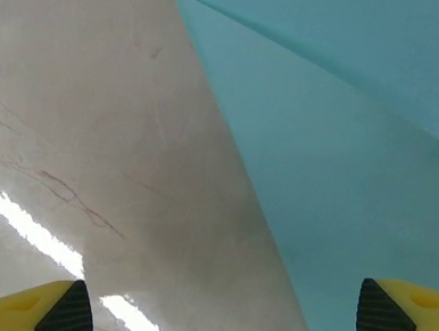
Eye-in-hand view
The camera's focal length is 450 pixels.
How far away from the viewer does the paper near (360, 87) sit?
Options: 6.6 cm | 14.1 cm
14.1 cm

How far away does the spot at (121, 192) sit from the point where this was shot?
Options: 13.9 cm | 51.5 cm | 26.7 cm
13.9 cm

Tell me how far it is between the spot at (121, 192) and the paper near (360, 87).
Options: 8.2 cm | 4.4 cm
8.2 cm

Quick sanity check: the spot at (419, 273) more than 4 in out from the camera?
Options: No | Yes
Yes

